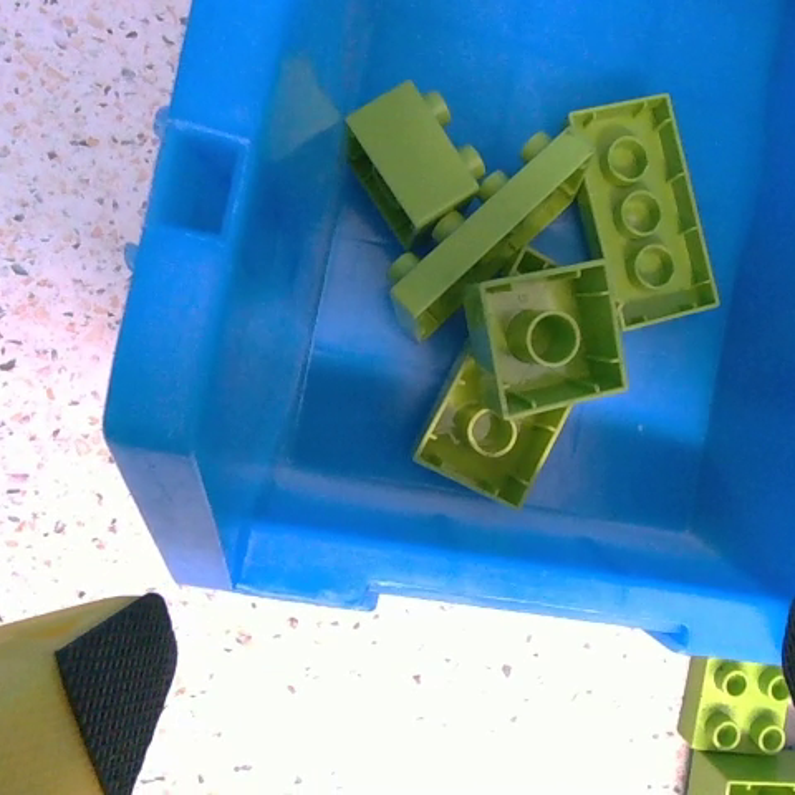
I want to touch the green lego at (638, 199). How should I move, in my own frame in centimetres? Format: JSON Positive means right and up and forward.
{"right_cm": 4.6, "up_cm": 3.8, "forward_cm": 12.9}
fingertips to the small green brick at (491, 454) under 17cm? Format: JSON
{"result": true}
